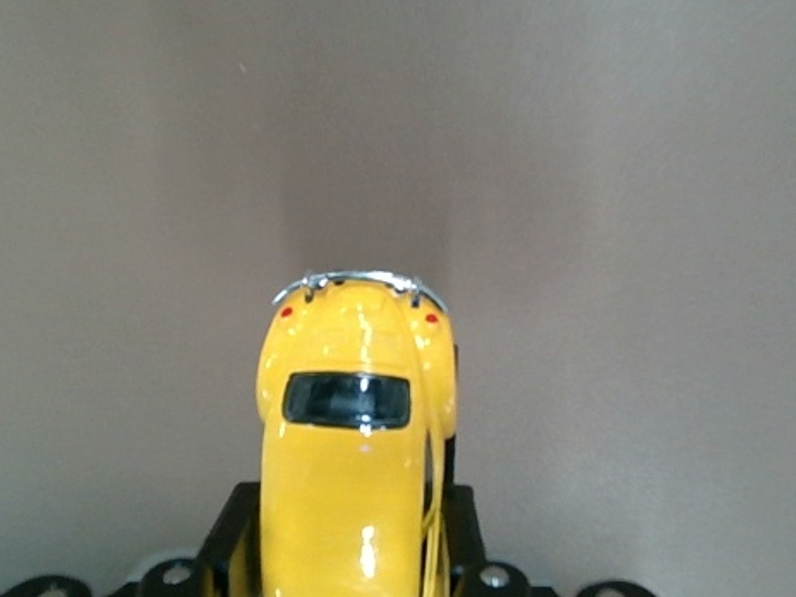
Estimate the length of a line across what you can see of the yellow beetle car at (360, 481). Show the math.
Real span ≈ 3.9 cm
Opposite edges: (261, 481), (443, 481)
Span in the image = 443 - 261 = 182 px
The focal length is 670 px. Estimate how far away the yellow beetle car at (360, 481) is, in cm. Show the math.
Depth = focal length × real span / span in the image = 670 × 3.9 / 182 = 14.4 cm
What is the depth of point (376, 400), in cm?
14.0
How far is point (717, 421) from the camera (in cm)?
21.6
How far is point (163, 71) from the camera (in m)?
0.232
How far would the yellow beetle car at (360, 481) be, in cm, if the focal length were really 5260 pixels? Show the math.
Depth = focal length × real span / span in the image = 5260 × 3.9 / 182 = 112.7 cm
